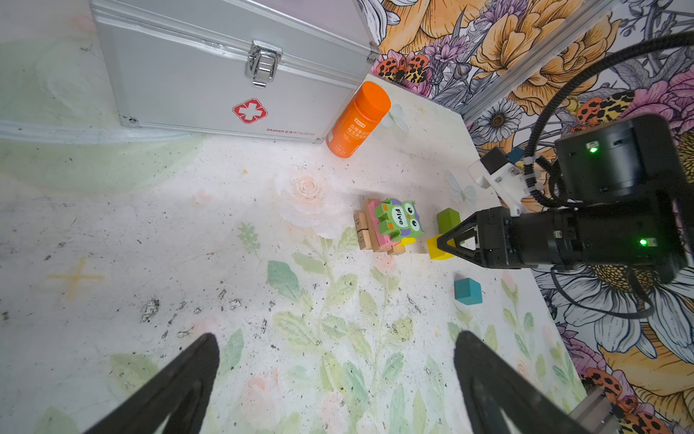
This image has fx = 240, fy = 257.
Query: The teal cube at (468, 290), left of the hand or right of it?
Result: Right
Query: Is the gripper pointing at the orange bottle tightly enough, meaning within 3 cm?
Result: No
Query: If the hand keeps moving straight where it points, how far until the fingertips are level with the orange bottle? Roughly is fine.
Result: 30 cm
Query: In the left-right direction, how far is the case from the fingers? Roughly is fine.
Result: 7 cm left
Query: Distance the end effector must still advance to come level with the case? Roughly is fine.
Result: 22 cm
Query: Using the camera on my hand, how far up or down is the case from where I point? Roughly is fine.
Result: 10 cm up
